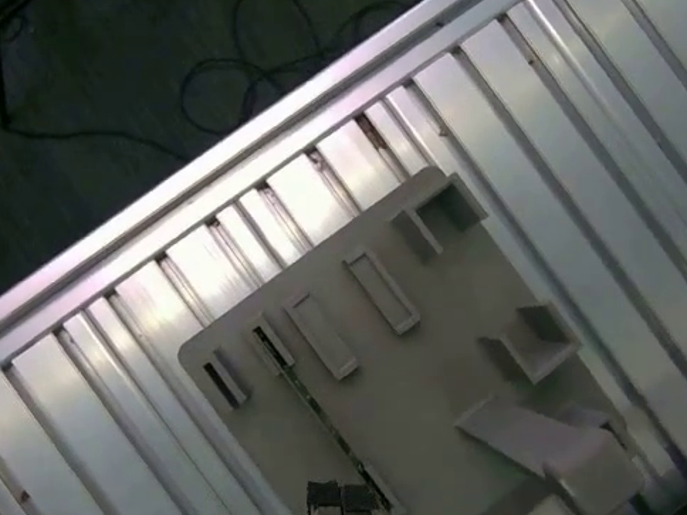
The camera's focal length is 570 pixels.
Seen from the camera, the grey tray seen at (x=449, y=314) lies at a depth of 0.362 m.
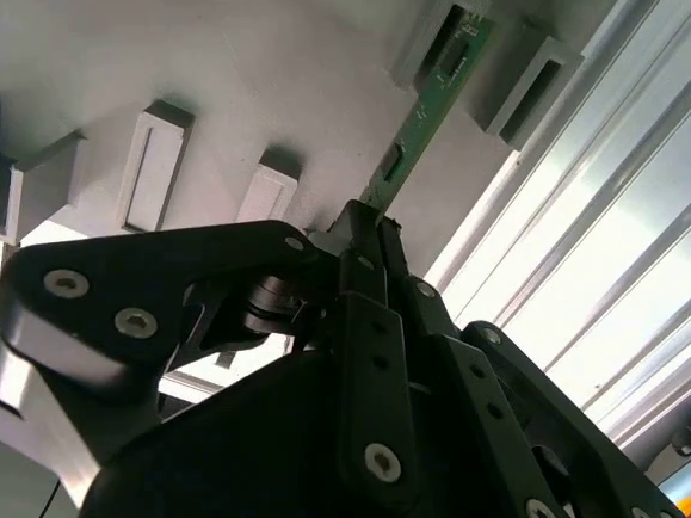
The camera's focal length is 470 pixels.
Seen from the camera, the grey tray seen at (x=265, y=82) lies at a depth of 0.177 m.
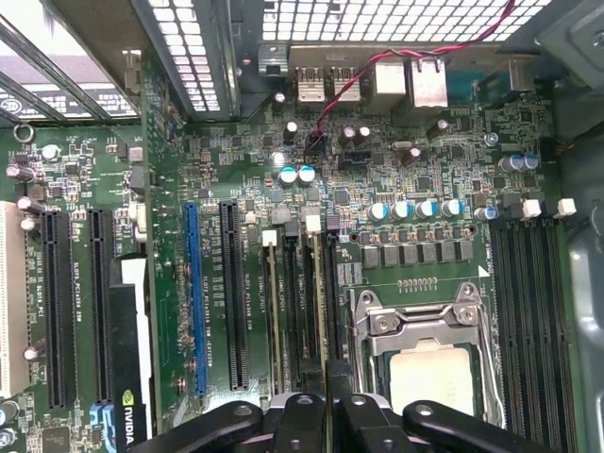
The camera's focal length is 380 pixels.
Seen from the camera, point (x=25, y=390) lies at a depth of 0.173 m.
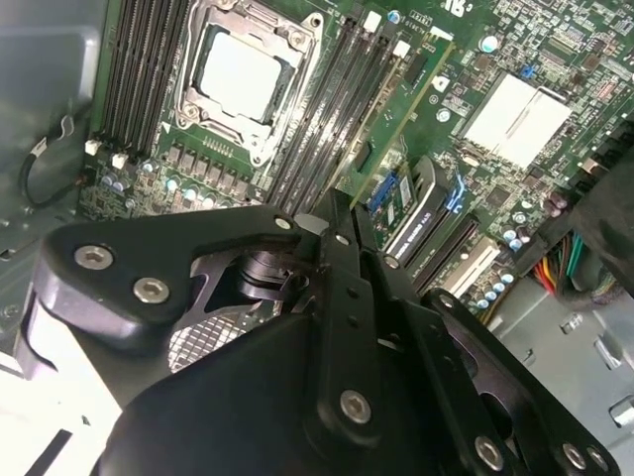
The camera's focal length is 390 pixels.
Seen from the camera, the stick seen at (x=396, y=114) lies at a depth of 0.243 m.
